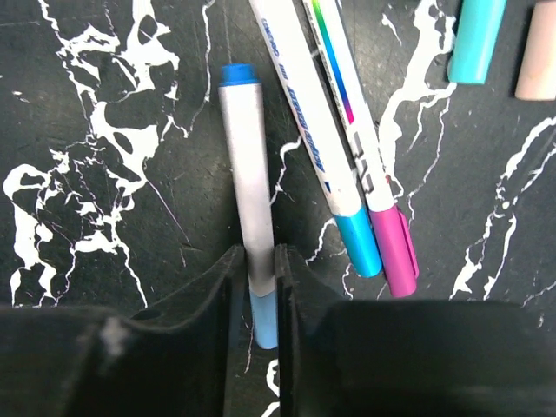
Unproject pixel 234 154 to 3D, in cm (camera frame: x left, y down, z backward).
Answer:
(1.6, -2.1, -12.6)

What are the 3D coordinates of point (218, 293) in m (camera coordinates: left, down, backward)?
(0.016, 0.021, -0.089)

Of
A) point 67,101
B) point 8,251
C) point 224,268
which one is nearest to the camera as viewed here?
point 224,268

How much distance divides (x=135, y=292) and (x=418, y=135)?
0.14 m

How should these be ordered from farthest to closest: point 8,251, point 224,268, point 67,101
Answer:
point 8,251 > point 67,101 > point 224,268

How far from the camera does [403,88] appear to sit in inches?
4.95

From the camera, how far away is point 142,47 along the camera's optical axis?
0.404ft

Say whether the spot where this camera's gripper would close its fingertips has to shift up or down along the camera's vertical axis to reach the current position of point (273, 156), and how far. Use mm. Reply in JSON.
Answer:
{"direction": "up", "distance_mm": 39}

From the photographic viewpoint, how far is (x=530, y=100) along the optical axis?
4.94 inches

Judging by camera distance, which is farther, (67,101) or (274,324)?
(274,324)

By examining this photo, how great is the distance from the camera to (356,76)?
11.6 centimetres

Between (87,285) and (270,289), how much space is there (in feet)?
0.29

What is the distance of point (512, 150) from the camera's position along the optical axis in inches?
5.22

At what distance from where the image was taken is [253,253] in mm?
141

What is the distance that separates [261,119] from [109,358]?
0.341ft

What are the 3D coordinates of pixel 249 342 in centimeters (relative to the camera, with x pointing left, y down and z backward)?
(1.5, 6.6, -17.1)

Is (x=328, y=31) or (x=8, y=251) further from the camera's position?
(x=8, y=251)

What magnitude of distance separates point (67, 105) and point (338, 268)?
130mm

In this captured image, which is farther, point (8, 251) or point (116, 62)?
point (8, 251)

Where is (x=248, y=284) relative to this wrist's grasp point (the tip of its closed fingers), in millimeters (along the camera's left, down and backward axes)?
(5, 16, -5)

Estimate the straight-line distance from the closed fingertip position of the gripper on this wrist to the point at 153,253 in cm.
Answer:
4.9

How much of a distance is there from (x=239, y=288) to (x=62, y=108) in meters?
0.10

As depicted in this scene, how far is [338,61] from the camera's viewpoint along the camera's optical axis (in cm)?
11.4

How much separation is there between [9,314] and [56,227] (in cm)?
13.8

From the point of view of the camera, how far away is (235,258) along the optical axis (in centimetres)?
12.1

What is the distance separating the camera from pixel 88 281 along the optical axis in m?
0.16

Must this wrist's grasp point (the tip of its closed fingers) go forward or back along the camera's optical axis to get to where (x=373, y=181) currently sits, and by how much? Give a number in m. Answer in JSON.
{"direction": "back", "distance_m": 0.021}
